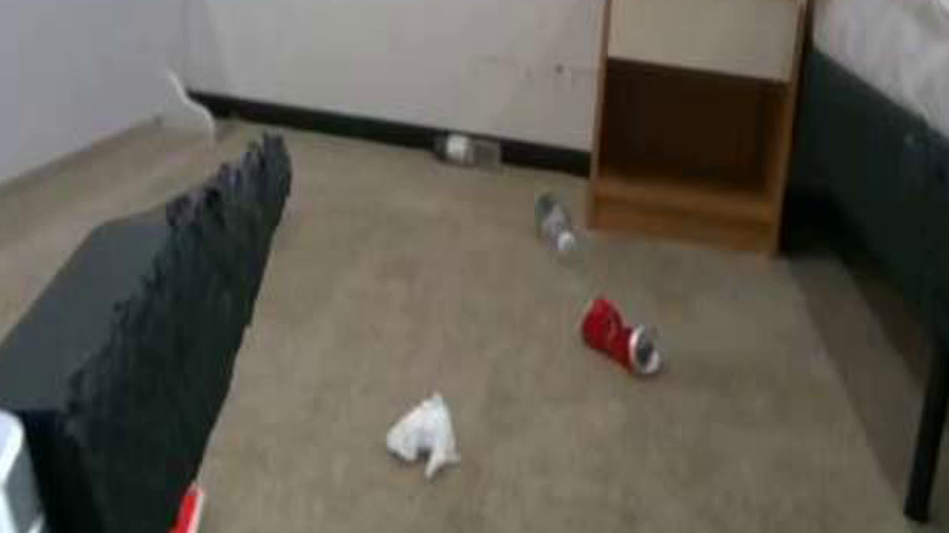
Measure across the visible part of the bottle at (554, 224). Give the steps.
Actual span ≈ 12.6 cm
Edges: (544, 193), (563, 253)
Span in the image = √((563 − 544)² + (253 − 193)²) = 63 px
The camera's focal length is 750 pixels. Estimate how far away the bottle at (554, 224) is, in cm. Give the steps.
Depth = focal length × actual span / span in the image = 750 × 12.6 / 63 = 150.0 cm
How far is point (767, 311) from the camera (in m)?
1.295
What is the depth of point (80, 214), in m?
1.352
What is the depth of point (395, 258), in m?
1.326
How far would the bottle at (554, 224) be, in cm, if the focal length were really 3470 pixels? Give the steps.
Depth = focal length × actual span / span in the image = 3470 × 12.6 / 63 = 694.0 cm
